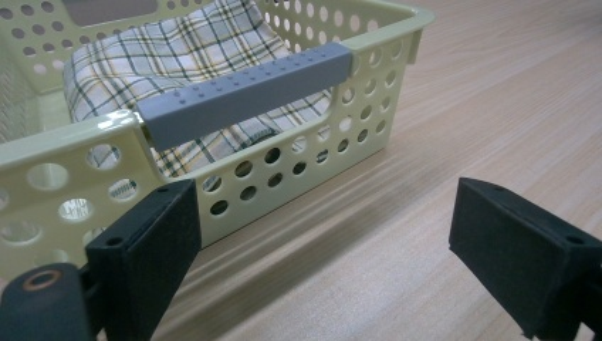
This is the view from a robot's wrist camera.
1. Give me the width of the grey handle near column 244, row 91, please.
1.5 cm
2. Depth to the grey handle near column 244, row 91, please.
9.9 cm
